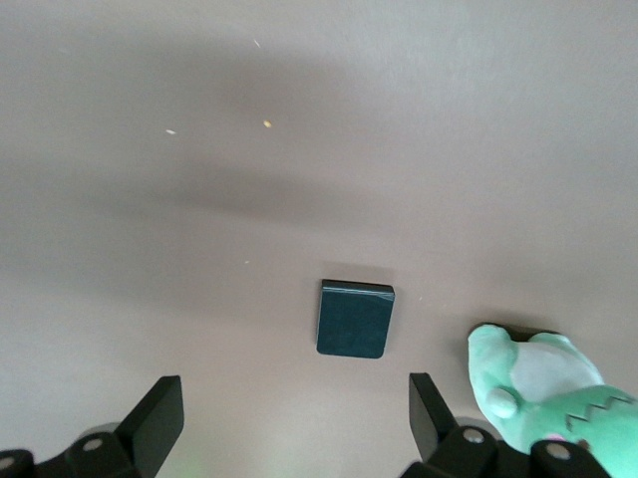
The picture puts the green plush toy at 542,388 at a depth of 30.5 cm.
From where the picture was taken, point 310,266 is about 37.4 cm away.
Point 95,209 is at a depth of 35.8 cm.
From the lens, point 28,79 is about 31.1 cm away.
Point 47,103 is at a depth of 31.8 cm.
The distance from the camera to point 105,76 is 30.7 cm.
